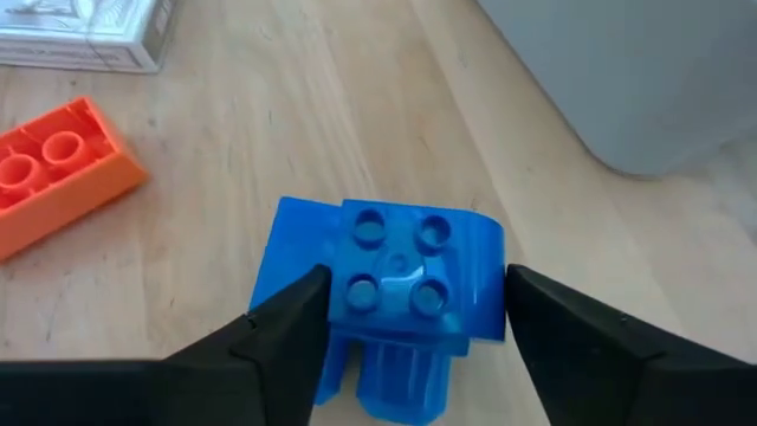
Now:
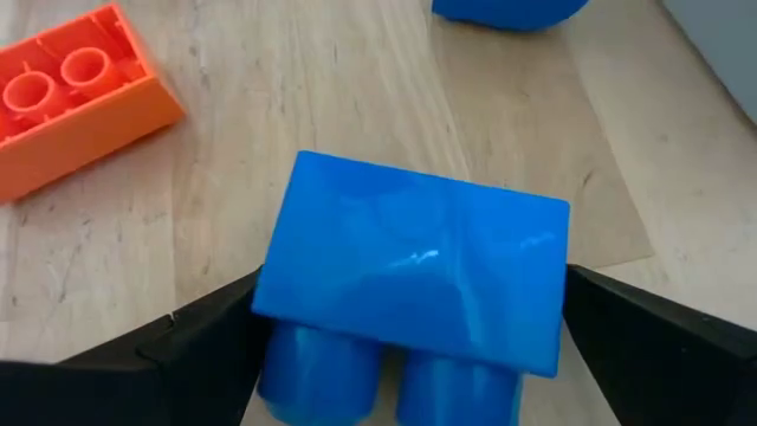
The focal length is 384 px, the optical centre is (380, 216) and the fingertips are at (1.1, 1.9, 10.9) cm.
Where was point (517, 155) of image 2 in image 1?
[419, 192]
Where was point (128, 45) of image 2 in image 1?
[98, 128]
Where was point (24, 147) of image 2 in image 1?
[14, 216]
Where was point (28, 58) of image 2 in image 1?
[13, 144]
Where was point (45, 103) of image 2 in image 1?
[30, 180]
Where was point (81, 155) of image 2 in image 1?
[60, 218]
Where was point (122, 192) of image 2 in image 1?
[96, 245]
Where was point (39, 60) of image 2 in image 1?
[23, 145]
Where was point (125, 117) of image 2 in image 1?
[98, 185]
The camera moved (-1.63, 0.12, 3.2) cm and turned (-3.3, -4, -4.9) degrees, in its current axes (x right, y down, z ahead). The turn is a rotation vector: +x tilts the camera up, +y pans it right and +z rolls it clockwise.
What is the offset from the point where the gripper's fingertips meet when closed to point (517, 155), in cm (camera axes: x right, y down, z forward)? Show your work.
In image 1: (419, 192)
Lens distortion: small
Corrected for the turn = (419, 192) rotated by (3.3, 4, 4.9) degrees = (449, 174)
Disparity in x = 449 - 517 = -68 px
Pixels from centre = 449 - 380 = 69 px
Depth = (focal length · move right - pixels from centre · move ahead) / disparity = (384 · (-1.63) - 69 · 3.2) / (-68) = (-625.92 - 220.8) / (-68) = -846.72 / (-68) = 12.5 cm
Right of the camera = (x - centre x) · depth / focal length = (517 - 380) · 12.5 / 384 = 4.5 cm
Down from the camera = (y - centre y) · depth / focal length = (155 - 216) · 12.5 / 384 = -2.0 cm
Offset = (right, down, depth) - fingertips = (4.5, -2.0, 12.5) - (1.1, 1.9, 10.9) = (3.4, -3.9, 1.6) cm
Would the fingertips close on that exact spot? no
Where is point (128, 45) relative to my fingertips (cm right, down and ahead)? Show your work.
In image 1: (98, 128)
Lens distortion: small
Corrected for the turn = (98, 128) rotated by (3.3, 4, 4.9) degrees = (142, 87)
Disparity in y = 87 - 45 = 42 px
Pixels from centre = 87 - 216 = -129 px
Depth = (focal length · move down - pixels from centre · move ahead) / disparity = (384 · 0.12 - (-129) · 3.2) / 42 = (46.08 - (-412.8)) / 42 = 458.88 / 42 = 10.9 cm
Right of the camera ≈ -7.3 cm
Down from the camera ≈ -4.9 cm
Offset = (right, down, depth) - fingertips = (-7.3, -4.9, 10.9) - (1.1, 1.9, 10.9) = (-8.4, -6.8, 0.0) cm
Would the fingertips close on that exact spot? no
